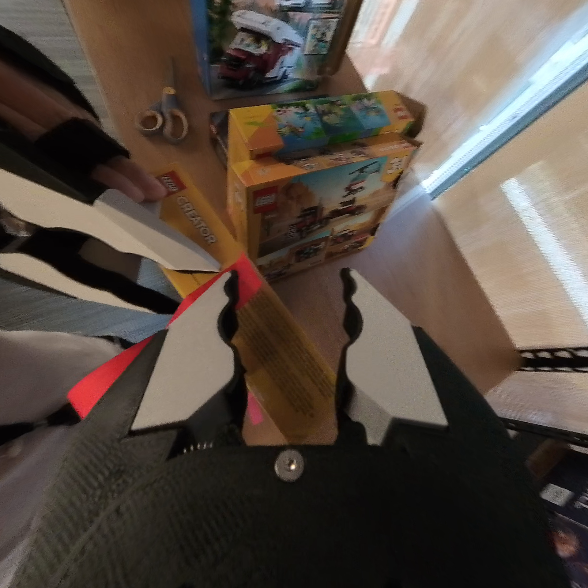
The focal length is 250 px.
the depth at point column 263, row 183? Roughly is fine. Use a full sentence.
The distance from the camera to point column 263, row 183 is 26 cm.
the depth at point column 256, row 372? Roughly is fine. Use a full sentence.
The distance from the camera to point column 256, row 372 is 14 cm.
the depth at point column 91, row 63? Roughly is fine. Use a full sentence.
The distance from the camera to point column 91, row 63 is 45 cm.
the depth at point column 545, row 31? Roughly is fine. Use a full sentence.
The distance from the camera to point column 545, row 31 is 37 cm.
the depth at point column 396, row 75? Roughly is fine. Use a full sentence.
The distance from the camera to point column 396, row 75 is 58 cm.
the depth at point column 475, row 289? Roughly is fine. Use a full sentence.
The distance from the camera to point column 475, row 289 is 57 cm.
